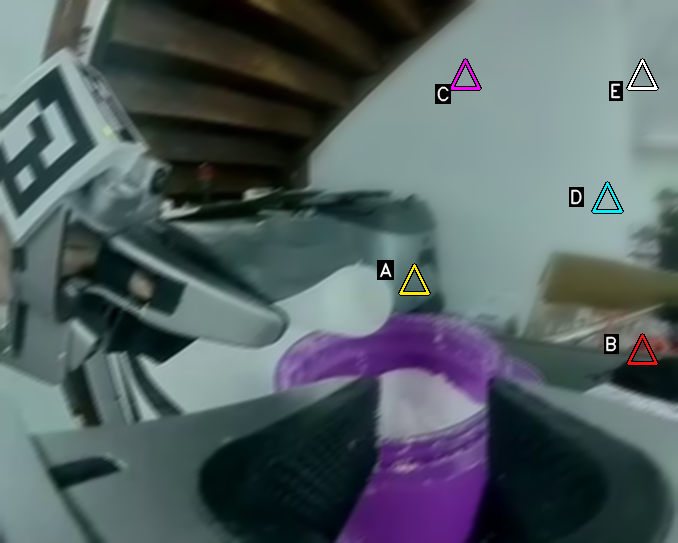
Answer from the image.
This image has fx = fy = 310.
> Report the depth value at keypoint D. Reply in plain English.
About 42.3 in.
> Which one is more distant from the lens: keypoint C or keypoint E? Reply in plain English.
The more distant is keypoint E.
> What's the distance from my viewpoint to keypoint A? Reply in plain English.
Looks like 46.7 in.
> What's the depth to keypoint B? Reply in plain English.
Roughly 16.2 in from the viewpoint.
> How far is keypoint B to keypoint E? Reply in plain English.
Around 152.8 in.
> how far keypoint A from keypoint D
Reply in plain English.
approx 40.8 in
